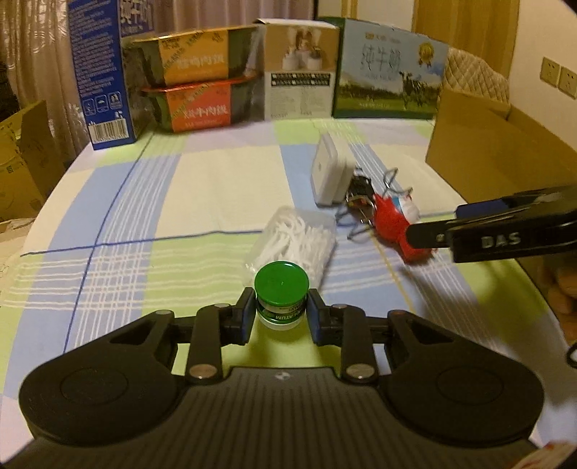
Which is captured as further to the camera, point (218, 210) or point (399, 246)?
point (218, 210)

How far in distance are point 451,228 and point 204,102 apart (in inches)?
15.22

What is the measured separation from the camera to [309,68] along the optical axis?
40.6cm

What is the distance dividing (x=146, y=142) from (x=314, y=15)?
1196 mm

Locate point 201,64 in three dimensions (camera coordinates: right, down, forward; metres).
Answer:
(-0.122, -0.247, 0.339)

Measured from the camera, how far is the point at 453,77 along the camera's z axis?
0.554 m

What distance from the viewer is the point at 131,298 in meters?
0.196

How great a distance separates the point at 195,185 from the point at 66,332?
0.718 ft

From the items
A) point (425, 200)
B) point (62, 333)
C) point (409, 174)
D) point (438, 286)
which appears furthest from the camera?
point (409, 174)

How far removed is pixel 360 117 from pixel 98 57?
0.488 metres

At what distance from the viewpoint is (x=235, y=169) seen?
0.337m

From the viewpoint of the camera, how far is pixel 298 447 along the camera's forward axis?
38 millimetres

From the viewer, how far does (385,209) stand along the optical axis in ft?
0.776

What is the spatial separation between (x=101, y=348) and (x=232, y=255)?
17.6 centimetres

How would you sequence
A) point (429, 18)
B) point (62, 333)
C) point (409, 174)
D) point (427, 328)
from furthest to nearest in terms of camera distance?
point (429, 18) > point (409, 174) > point (62, 333) > point (427, 328)

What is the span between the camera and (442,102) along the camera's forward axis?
305mm

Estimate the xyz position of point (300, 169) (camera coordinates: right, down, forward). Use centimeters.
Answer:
(2.3, -7.8, 34.4)

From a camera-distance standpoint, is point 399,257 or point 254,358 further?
point 399,257

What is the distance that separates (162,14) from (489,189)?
1422 mm

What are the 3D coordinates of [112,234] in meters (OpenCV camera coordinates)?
(-0.181, 0.006, 0.248)

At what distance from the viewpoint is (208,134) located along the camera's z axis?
415 millimetres

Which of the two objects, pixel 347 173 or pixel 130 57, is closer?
pixel 347 173

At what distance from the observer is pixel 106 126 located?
36.1 cm
